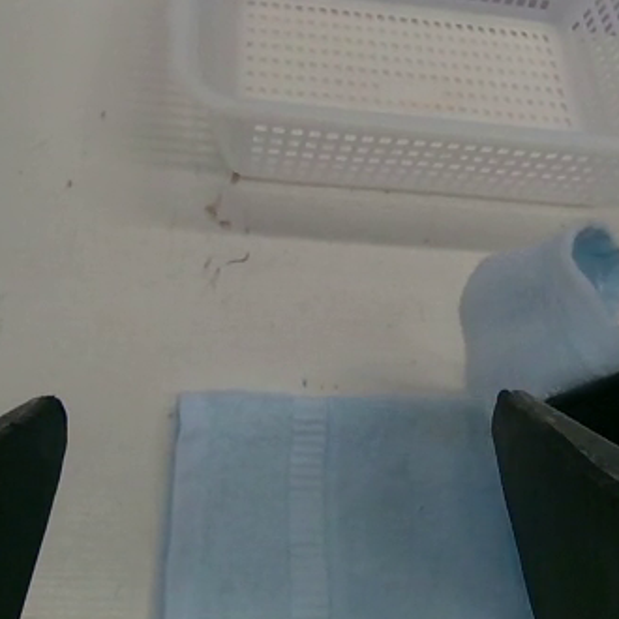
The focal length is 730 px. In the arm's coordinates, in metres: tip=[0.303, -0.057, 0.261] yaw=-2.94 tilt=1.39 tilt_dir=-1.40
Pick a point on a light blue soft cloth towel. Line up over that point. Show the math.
Light blue soft cloth towel: at (340, 588)
Where the gripper would land: (227, 593)
Error right in the picture ≈ 0.056 m
Error up in the picture ≈ 0.003 m
Picture right, in the arm's axes = (cos(yaw), sin(yaw)) = (cos(-2.94), sin(-2.94)) = (-0.980, -0.200)
Picture up, in the arm's axes = (-sin(yaw), cos(yaw)) = (0.200, -0.980)
Move = error right × picture right + error up × picture up = 0.056 × (-0.980, -0.200) + 0.003 × (0.200, -0.980) = (-0.054, -0.014) m
Target = tip + move = (0.303, -0.057) + (-0.054, -0.014) = (0.249, -0.071) m
Length of the move = √((-0.054)² + (-0.014)²) = 0.056 m
Lined up before moving (within 0.02 m)? 0.056 ≥ 0.02, so no
